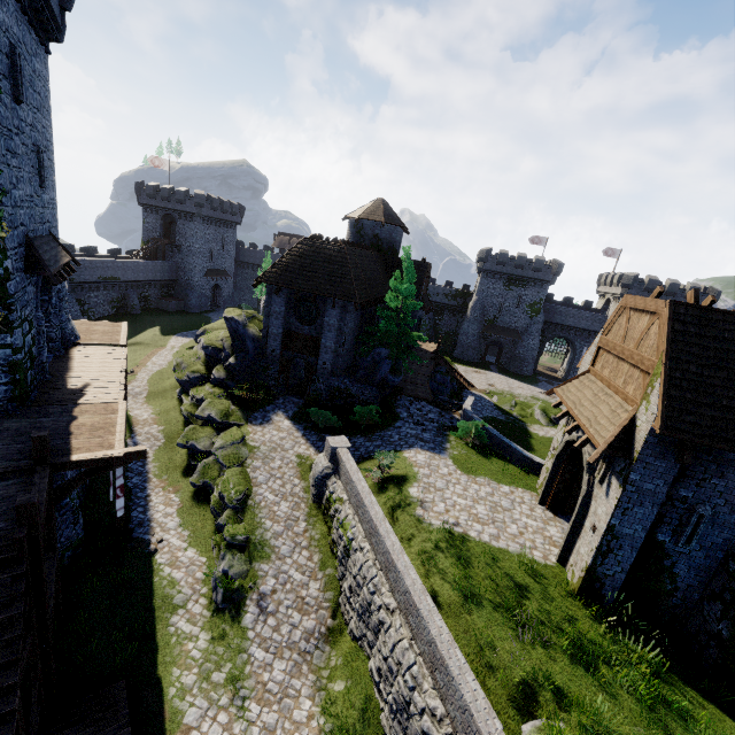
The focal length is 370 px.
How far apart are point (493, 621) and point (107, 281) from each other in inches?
2096

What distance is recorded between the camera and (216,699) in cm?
1090

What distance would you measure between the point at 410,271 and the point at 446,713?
21.4 metres

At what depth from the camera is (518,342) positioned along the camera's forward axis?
56719 mm

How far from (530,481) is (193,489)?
54.8 ft

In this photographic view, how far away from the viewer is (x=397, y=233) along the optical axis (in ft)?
114

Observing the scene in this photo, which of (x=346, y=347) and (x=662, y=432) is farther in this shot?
(x=346, y=347)

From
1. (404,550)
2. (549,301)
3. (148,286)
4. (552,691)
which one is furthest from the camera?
(549,301)

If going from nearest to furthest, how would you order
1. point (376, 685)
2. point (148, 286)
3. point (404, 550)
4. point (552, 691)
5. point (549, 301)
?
point (552, 691)
point (376, 685)
point (404, 550)
point (148, 286)
point (549, 301)

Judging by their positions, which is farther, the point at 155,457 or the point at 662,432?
the point at 155,457

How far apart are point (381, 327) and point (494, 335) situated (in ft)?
124

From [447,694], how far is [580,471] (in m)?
9.52

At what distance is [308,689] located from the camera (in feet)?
38.1

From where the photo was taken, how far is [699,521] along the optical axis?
32.7ft

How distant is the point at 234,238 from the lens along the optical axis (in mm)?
62688

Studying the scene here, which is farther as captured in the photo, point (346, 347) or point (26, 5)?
point (346, 347)

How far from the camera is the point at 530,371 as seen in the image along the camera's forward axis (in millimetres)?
57062

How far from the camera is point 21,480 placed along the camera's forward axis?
32.1 feet

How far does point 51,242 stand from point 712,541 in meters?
26.2

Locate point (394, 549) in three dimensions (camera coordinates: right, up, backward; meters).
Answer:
(0.88, -5.93, -11.97)

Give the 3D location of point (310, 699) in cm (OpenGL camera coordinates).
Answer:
(-176, -1028, -1137)

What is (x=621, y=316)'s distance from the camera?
42.8ft

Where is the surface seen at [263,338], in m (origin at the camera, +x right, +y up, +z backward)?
(-7.21, 2.03, -25.48)
